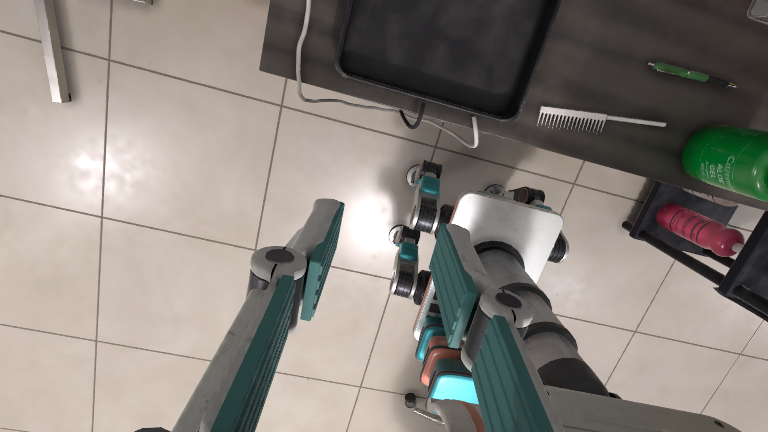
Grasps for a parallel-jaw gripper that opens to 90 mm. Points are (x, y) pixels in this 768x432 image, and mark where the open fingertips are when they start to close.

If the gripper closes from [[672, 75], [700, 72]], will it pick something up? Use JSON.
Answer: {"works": false, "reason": "too_narrow"}

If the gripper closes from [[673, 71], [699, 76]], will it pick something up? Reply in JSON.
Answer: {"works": false, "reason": "too_narrow"}

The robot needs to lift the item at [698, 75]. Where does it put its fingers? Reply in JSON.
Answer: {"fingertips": [[686, 87], [697, 62]]}

